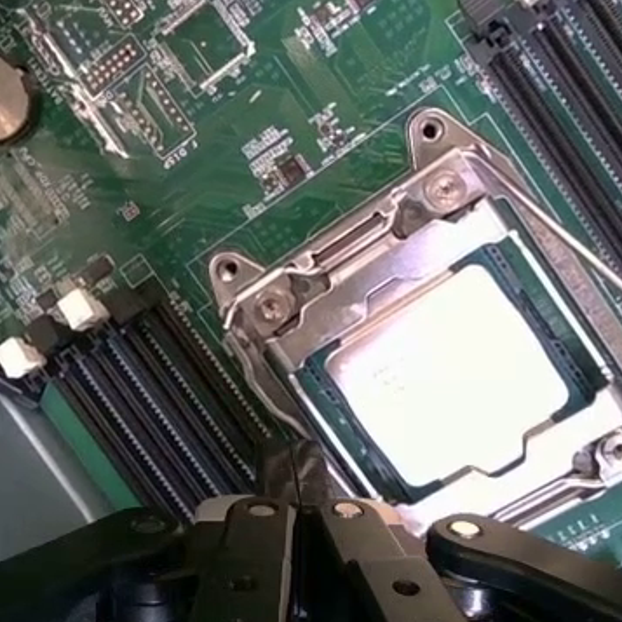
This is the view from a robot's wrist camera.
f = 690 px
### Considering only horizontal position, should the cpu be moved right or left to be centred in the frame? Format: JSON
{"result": "left"}

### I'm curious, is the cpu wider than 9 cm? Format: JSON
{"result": false}

